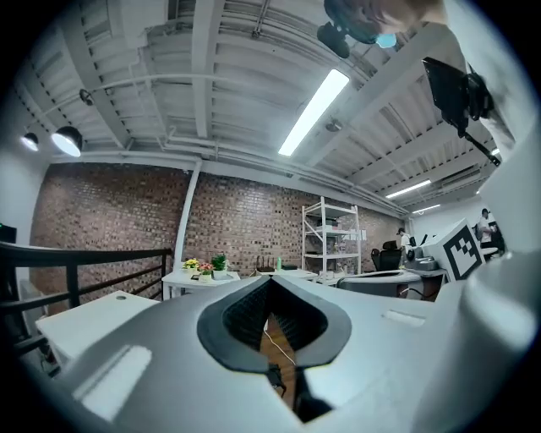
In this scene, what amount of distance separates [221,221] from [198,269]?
89.3cm

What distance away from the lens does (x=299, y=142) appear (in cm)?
139.7

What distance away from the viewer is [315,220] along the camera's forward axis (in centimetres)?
265.4

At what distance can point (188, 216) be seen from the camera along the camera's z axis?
6.057 ft

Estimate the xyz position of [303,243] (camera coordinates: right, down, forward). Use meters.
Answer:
(0.634, 0.574, 2.389)

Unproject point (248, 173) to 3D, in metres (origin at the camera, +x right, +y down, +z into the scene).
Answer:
(-0.414, -0.773, 2.385)

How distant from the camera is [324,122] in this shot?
5.308 feet

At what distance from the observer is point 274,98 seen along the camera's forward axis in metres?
1.341

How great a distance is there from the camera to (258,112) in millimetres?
1561

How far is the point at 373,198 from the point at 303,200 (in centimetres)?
242.8

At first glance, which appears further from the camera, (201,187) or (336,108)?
(201,187)

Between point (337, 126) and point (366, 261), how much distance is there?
11.756 ft

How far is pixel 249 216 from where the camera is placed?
2.209m

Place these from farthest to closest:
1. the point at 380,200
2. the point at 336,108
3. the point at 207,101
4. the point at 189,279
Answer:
the point at 380,200 > the point at 336,108 > the point at 207,101 > the point at 189,279

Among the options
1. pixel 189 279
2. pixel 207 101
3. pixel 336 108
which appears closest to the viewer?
pixel 189 279

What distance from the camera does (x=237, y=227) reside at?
6.862 ft

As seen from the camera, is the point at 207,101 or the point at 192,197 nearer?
the point at 207,101

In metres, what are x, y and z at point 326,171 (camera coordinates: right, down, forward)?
(1.387, -1.044, 2.899)

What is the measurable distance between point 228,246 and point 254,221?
0.599 metres

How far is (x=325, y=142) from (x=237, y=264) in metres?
2.377

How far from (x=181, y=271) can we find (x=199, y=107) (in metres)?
2.023

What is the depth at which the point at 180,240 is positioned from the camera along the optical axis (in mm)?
1611
